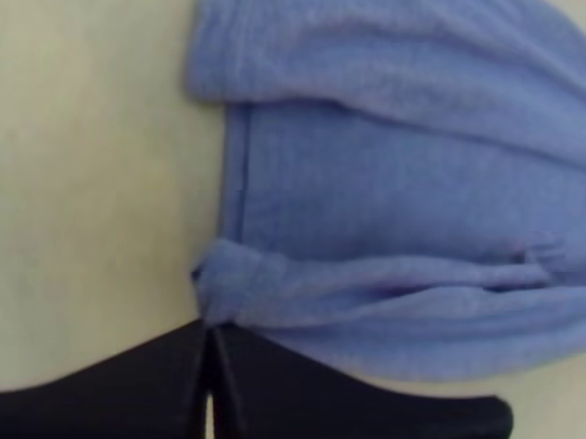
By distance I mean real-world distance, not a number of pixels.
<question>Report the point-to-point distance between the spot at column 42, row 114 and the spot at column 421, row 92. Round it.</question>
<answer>~0.17m</answer>
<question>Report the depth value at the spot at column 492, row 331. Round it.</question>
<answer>~0.24m</answer>
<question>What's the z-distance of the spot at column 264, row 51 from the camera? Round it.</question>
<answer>~0.16m</answer>
